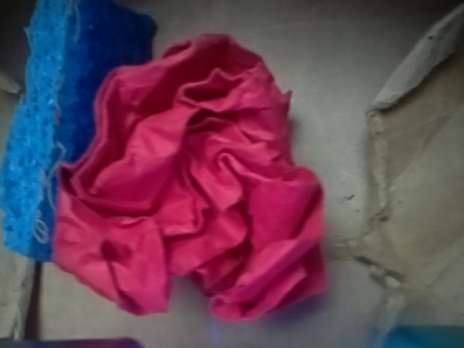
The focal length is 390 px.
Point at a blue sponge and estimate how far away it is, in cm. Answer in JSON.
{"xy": [81, 33], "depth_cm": 9.0}
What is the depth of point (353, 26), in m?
0.104
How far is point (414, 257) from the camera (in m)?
0.101
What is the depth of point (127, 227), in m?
0.073
